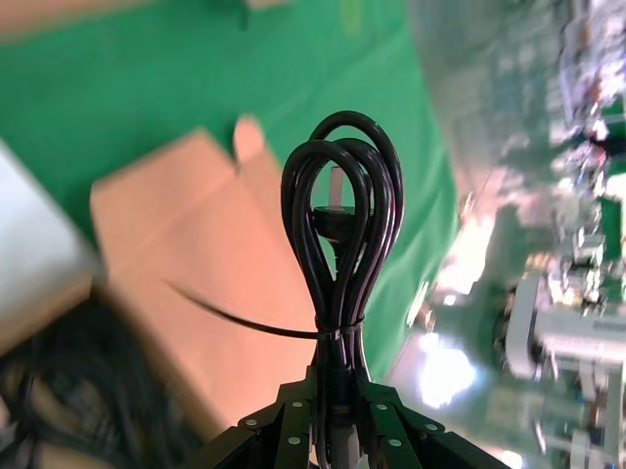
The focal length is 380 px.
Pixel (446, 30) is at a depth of 109 in.
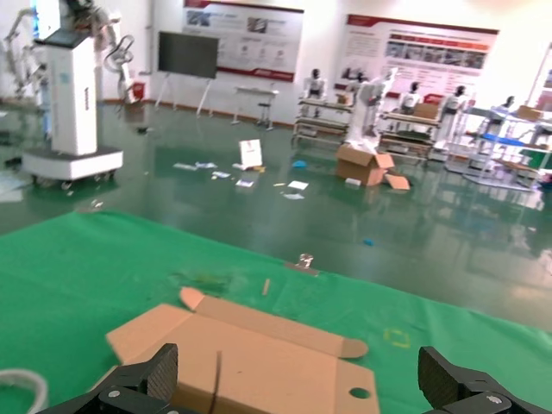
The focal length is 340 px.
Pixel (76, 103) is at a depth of 101 in.
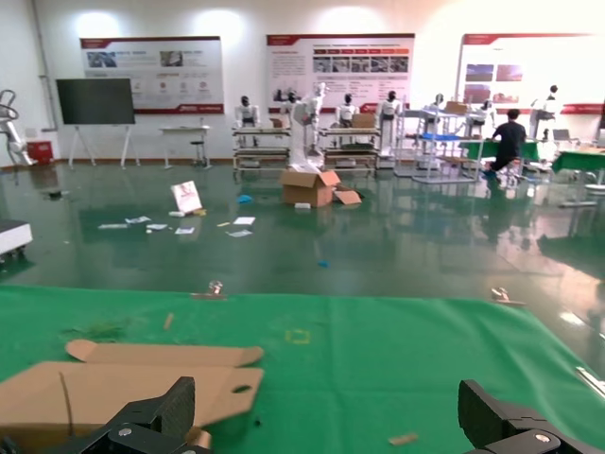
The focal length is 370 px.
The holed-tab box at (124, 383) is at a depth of 19 in.
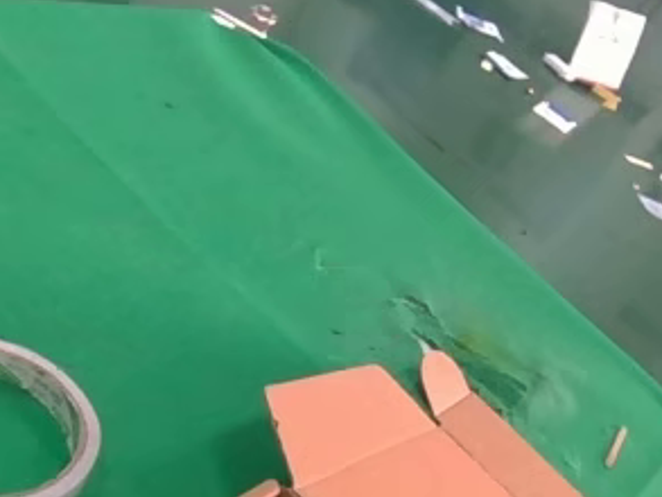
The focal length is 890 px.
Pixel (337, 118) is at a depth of 30 in.
